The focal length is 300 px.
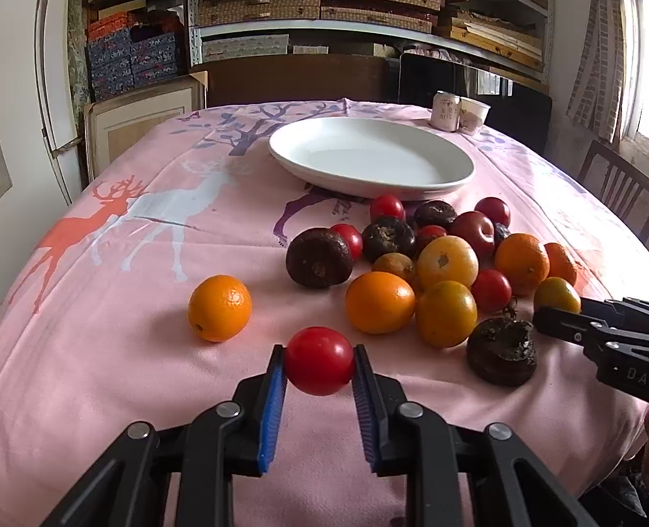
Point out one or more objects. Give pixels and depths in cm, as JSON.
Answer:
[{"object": "pink deer-print cloth", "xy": [106, 310], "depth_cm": 16.0}, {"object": "small red tomato", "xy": [320, 360], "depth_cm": 10.0}]

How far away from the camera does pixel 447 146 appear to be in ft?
1.25

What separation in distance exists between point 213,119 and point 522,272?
0.64 m

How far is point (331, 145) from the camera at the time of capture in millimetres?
400

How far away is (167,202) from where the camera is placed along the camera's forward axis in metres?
0.28

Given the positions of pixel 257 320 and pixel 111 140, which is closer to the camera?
pixel 257 320

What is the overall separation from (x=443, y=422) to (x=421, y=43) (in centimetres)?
164.4

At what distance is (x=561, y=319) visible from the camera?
138mm

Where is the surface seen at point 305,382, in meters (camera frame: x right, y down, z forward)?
(-0.007, 0.043, 0.101)

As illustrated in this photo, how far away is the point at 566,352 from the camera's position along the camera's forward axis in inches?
5.76

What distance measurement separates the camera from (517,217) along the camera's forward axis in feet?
0.98

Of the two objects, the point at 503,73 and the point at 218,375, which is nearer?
the point at 218,375

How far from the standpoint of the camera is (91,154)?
1037mm

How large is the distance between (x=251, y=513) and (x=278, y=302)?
0.12m

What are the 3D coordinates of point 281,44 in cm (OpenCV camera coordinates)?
(-19.0, -101.4, 107.9)

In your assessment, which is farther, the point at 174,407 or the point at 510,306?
the point at 510,306

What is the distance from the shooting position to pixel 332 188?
10.98 inches

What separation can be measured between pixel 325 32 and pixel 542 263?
143.6cm
